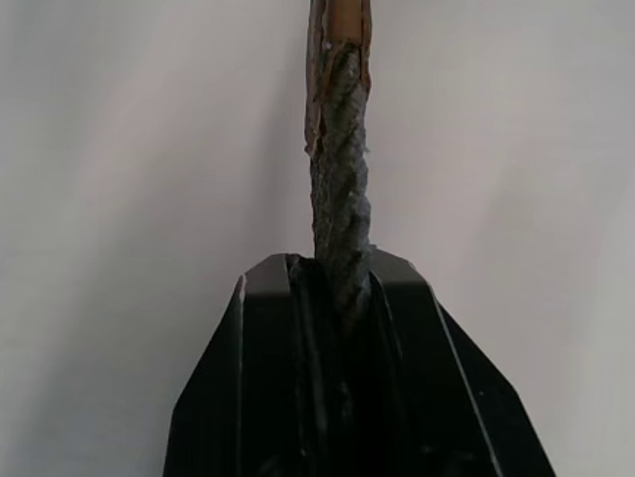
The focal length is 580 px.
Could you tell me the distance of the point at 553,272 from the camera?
141 mm

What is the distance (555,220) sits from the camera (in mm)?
145

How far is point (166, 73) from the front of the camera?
0.538 feet

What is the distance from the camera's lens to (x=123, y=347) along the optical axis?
14.3cm

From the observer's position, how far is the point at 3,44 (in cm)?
17.1

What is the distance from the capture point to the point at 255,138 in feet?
0.51

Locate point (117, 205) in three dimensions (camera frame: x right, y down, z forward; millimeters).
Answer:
(-55, -9, 154)

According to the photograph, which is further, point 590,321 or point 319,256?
point 590,321

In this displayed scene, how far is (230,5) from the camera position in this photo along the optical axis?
0.17 meters

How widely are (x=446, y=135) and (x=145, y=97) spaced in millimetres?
85

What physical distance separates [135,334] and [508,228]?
0.10 meters

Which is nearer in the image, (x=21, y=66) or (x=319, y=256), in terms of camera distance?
(x=319, y=256)

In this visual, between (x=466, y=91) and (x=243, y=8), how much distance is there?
0.07 meters

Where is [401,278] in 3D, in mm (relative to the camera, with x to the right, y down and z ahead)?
(11, 5, 73)

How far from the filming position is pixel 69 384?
14.1 cm

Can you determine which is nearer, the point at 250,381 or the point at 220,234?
the point at 250,381

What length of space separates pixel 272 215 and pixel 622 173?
3.53 inches

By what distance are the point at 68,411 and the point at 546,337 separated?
0.12 meters

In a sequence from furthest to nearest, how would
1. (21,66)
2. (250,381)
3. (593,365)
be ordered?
(21,66), (593,365), (250,381)

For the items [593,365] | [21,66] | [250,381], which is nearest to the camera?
[250,381]

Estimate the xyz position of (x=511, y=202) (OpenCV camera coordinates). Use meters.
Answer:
(0.049, -0.009, 0.147)

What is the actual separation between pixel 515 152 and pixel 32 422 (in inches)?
5.51

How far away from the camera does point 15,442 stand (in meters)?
0.14
